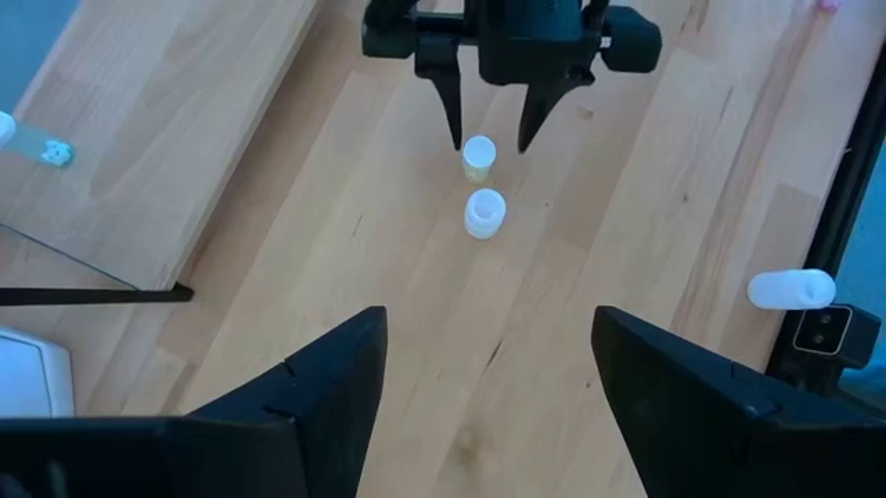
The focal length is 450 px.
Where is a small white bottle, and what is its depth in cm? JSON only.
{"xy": [792, 289], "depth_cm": 36.4}
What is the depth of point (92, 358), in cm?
40.8
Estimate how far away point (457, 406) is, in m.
0.403
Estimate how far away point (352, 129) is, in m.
0.435
